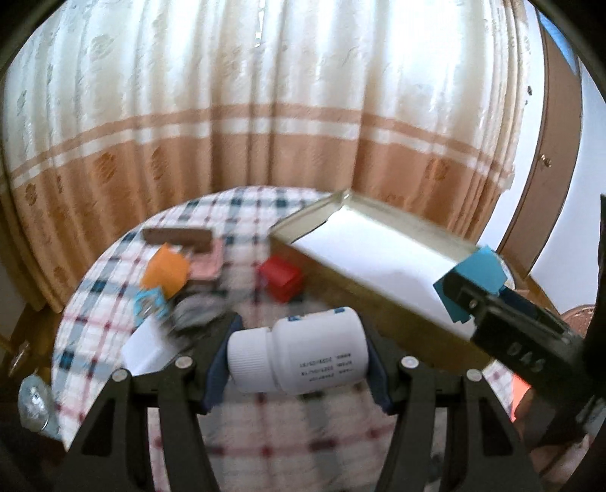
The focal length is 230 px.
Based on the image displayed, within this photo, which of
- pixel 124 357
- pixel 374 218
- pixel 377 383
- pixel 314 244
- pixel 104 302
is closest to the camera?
pixel 377 383

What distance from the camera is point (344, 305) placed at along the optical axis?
227 millimetres

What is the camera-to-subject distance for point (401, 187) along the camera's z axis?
1.985 ft

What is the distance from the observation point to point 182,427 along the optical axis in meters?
0.045

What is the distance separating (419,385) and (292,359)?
47 millimetres

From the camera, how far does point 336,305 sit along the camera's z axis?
9.31 inches

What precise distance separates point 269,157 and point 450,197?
55.3 cm

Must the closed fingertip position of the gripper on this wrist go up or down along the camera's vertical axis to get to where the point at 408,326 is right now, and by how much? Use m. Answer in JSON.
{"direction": "down", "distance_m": 0.025}

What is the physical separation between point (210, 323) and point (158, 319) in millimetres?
48

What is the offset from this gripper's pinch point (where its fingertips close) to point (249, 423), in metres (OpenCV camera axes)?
(-0.035, 0.091, 0.011)

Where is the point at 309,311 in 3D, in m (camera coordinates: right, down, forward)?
(0.014, 0.055, 0.241)

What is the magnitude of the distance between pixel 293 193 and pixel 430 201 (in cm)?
50.8

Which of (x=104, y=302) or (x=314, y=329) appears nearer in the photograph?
(x=314, y=329)

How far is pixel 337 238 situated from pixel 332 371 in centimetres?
27.3

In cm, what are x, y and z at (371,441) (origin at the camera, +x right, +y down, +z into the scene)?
(5.8, 14.2, 13.1)

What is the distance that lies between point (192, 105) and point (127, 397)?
515 mm

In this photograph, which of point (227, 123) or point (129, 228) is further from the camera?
point (129, 228)

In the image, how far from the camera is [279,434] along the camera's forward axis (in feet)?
0.451

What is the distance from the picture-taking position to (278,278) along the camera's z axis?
23.0 cm

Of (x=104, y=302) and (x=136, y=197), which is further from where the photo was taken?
(x=136, y=197)

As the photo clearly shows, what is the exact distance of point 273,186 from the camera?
461 millimetres

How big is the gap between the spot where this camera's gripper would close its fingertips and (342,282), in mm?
94

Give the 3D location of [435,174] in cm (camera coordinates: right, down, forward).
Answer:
(44.7, -27.1, 61.1)

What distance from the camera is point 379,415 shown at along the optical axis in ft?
0.495

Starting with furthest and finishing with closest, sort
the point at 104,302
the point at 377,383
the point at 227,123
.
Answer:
the point at 227,123 → the point at 104,302 → the point at 377,383

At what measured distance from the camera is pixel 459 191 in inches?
21.76

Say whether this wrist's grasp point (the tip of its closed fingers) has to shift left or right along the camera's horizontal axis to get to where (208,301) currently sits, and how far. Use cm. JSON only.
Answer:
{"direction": "left", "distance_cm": 7.1}
